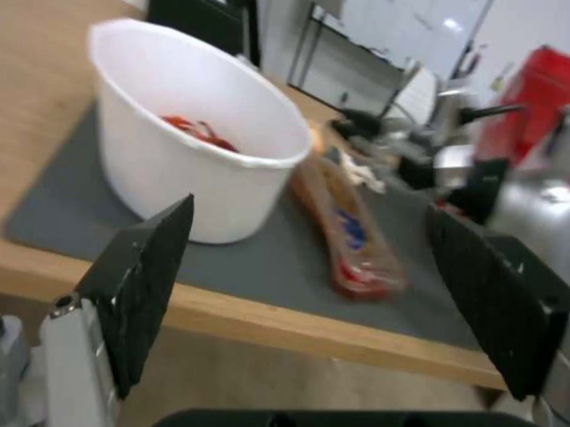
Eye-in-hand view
Prompt: how far away is the point at (533, 19) from the point at (36, 291)
A. 446.0 centimeters
B. 852.4 centimeters
Response: A

Prompt: What depth does the camera see the point at (36, 291) at?
A. 34.5 centimeters
B. 23.6 centimeters
C. 16.2 centimeters
Response: B

Prompt: Would you say the point at (533, 284) is behind the point at (405, 240), depth-wise, from the camera's view?
A. Yes
B. No
Response: B

